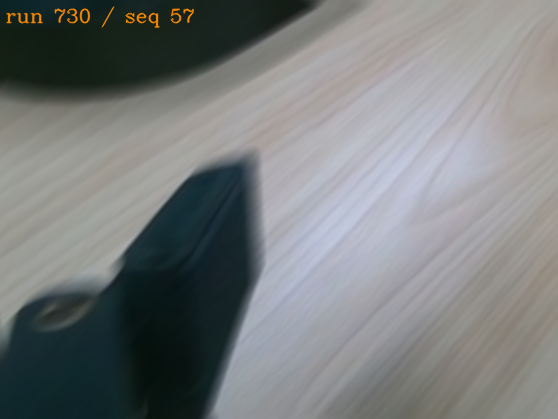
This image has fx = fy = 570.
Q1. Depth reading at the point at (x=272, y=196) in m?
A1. about 0.167 m

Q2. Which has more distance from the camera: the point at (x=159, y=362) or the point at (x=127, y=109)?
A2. the point at (x=127, y=109)

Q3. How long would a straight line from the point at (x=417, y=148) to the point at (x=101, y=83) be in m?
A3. about 0.105 m

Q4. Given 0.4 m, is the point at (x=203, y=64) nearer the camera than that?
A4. yes

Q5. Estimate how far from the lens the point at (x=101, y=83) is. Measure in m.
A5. about 0.193 m

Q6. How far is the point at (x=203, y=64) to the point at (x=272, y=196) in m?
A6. about 0.062 m

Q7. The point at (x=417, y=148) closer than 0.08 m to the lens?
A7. no

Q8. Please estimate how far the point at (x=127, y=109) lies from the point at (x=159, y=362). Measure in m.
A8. about 0.133 m

